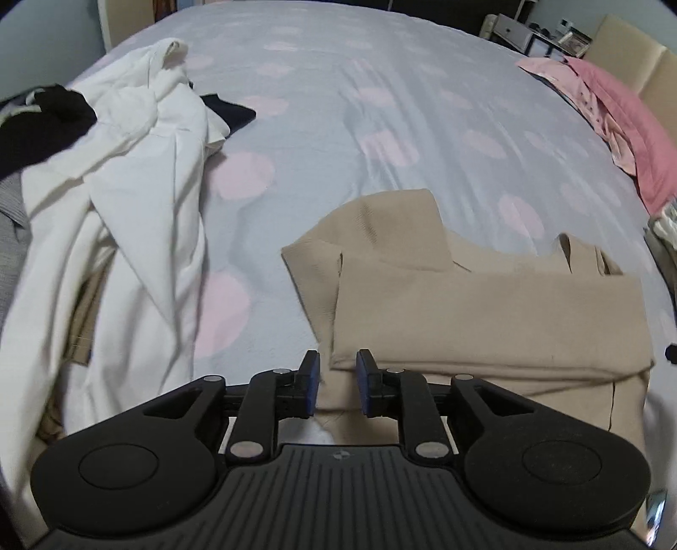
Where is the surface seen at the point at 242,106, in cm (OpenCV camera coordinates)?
(-12.6, -22.6, 34.8)

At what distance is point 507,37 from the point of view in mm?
1205

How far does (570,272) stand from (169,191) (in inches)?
16.01

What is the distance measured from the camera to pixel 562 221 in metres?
0.350

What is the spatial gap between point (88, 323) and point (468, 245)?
317 mm

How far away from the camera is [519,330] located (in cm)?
21.0

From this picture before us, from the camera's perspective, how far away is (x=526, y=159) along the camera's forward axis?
1.357ft

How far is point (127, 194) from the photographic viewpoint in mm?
180

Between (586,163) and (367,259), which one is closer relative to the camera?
(367,259)

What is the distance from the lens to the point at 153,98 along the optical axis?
24.4 cm

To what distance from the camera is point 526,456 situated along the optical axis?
0.050m

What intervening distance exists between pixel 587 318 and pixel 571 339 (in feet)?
0.146

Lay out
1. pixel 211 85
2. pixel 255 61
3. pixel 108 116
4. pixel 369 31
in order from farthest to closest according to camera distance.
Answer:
pixel 369 31
pixel 255 61
pixel 211 85
pixel 108 116

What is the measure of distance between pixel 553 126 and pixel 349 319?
722 mm

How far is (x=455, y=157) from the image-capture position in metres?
0.367

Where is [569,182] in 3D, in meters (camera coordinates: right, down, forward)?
(0.392, -0.169, 0.414)

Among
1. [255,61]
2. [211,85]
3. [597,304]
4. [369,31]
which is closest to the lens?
[597,304]

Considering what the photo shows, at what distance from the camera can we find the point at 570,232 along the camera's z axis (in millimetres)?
341

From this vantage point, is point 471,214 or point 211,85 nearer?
point 471,214

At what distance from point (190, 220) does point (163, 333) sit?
0.287 feet

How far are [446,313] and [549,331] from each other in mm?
100

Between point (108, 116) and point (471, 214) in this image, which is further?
point (471, 214)

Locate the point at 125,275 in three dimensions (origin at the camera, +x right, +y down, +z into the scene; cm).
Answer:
(-13.3, -0.4, 16.2)
